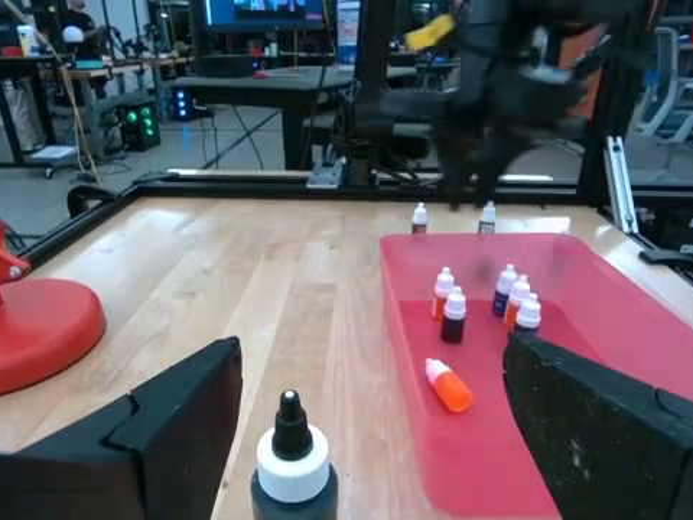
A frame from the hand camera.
Operator: The small food coloring bottle at (455, 395): how far in front of the fingers, along the direction the hand points, in millimeters? Digits only.
Robot: 181
Operator: What's the fingertip-to-target distance if the target is the cap at (529, 312), in millimeters? Digits only.
Robot: 323
Operator: Operator check: the small food coloring bottle at (455, 395) left or right of TCP?
Robot: right
Operator: Compute the x-y correction (tool frame, no approach) needed to point the gripper at the black-tipped bottle at (295, 478). (Unit: millimeters) Digits only. Positive means right and up.
Robot: (-21, -77)
